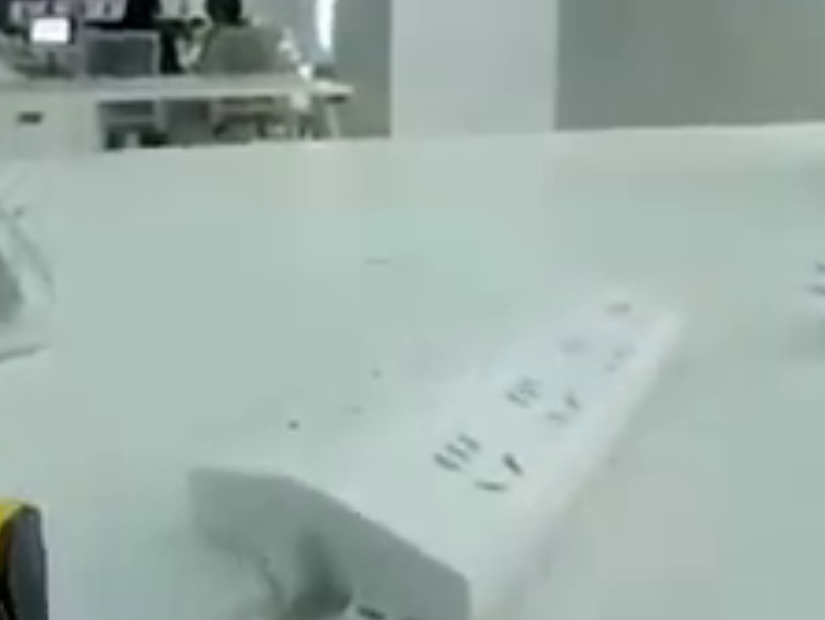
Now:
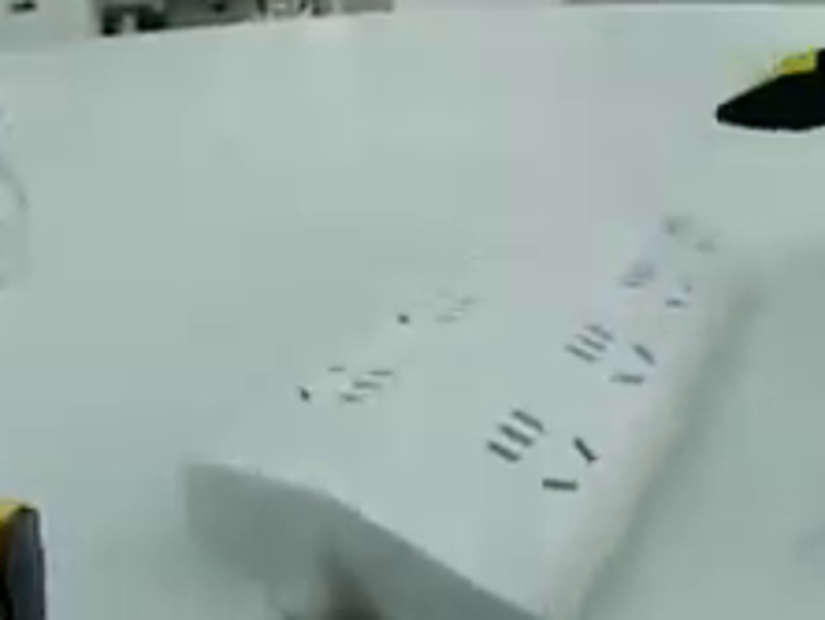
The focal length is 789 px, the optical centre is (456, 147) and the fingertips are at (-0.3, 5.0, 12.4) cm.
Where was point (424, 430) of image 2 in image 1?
[386, 449]
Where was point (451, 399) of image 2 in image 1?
[409, 424]
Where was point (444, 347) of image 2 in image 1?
[406, 392]
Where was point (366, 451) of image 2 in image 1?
[339, 463]
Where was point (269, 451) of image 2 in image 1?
[260, 461]
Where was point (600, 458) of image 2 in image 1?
[529, 471]
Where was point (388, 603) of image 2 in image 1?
[351, 577]
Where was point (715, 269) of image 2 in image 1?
[648, 340]
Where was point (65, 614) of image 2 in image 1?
[63, 599]
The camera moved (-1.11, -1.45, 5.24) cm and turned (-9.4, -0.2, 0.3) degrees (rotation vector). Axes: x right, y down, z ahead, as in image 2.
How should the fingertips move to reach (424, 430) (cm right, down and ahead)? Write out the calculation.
In image 1: (386, 449)
Lens distortion: significant, but it mostly cancels in the depth
With the camera's turn undone = (386, 449) rotated by (9.4, 0.2, -0.3) degrees = (393, 308)
Parallax in y = 308 - 430 = -122 px
Pixels from centre = 308 - 147 = 161 px
Depth = (focal length * move down - pixels from centre * move ahead) / parallax = (789 * (-1.45) - 161 * 5.24) / (-122) = (-1144.05 - 843.64) / (-122) = -1987.69 / (-122) = 16.3 cm
Right of the camera ~ -0.7 cm
Down from the camera ~ 6.1 cm
Offset = (right, down, depth) - fingertips = (-0.7, 6.1, 16.3) - (-0.3, 5.0, 12.4) = (-0.4, 1.1, 3.9) cm
Is that point where the fingertips would close? no
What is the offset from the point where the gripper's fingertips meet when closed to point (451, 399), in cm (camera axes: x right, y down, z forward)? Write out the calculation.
In image 1: (409, 424)
Lens distortion: small
With the camera's turn undone = (409, 424) rotated by (9.4, 0.2, -0.3) degrees = (415, 286)
Parallax in y = 286 - 399 = -113 px
Pixels from centre = 286 - 147 = 139 px
Depth = (focal length * move down - pixels from centre * move ahead) / parallax = (789 * (-1.45) - 139 * 5.24) / (-113) = (-1144.05 - 728.36) / (-113) = -1872.41 / (-113) = 16.6 cm
Right of the camera = (x - centre x) * depth / focal length = (451 - 456) * 16.6 / 789 = -0.1 cm
Down from the camera = (y - centre y) * depth / focal length = (399 - 147) * 16.6 / 789 = 5.3 cm
Offset = (right, down, depth) - fingertips = (-0.1, 5.3, 16.6) - (-0.3, 5.0, 12.4) = (0.2, 0.3, 4.2) cm
Is that point where the fingertips would close? no
